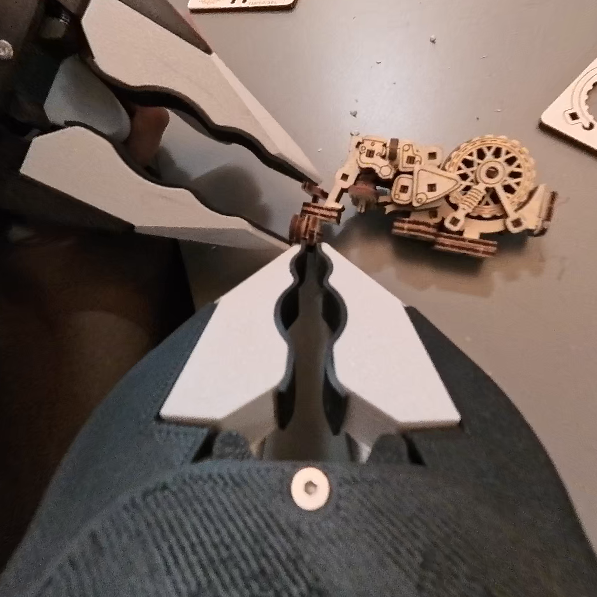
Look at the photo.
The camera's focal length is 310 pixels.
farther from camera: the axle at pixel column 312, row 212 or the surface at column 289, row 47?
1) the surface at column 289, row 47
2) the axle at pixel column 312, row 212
1

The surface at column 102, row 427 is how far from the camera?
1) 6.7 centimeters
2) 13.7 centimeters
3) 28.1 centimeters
1

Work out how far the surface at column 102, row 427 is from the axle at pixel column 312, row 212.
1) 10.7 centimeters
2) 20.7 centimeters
1

